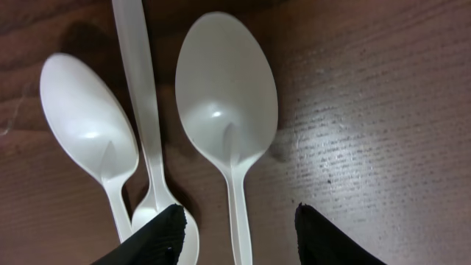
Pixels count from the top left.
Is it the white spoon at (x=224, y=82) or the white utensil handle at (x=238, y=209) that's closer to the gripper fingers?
white utensil handle

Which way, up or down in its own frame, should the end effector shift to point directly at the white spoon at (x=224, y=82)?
up

